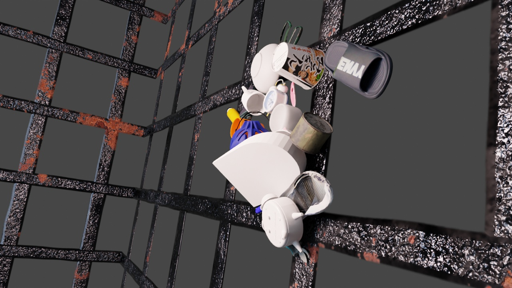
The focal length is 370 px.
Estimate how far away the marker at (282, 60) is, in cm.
122.6
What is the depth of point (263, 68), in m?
1.256
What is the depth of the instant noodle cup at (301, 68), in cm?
107.1
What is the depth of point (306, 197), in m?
0.913
